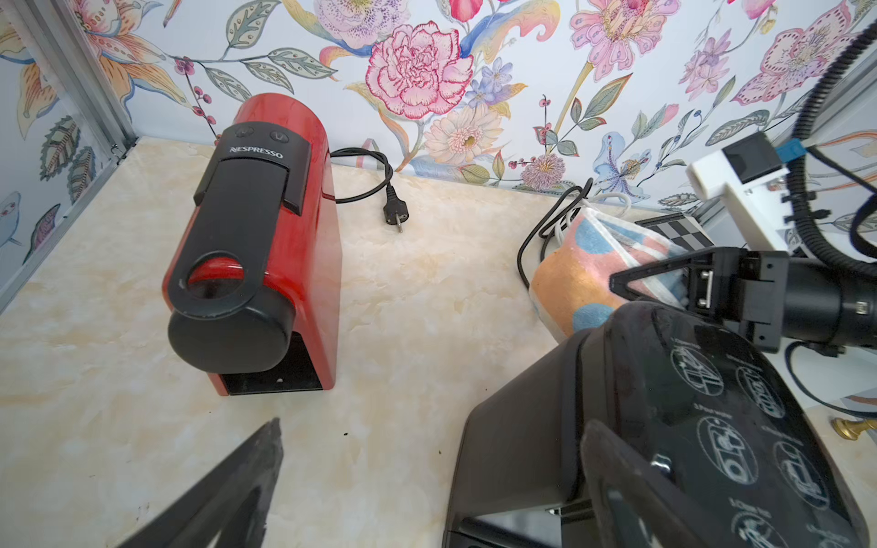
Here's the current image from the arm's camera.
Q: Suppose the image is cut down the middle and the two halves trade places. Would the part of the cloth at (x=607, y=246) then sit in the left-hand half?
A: yes
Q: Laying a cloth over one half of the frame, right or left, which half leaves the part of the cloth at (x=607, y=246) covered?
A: right
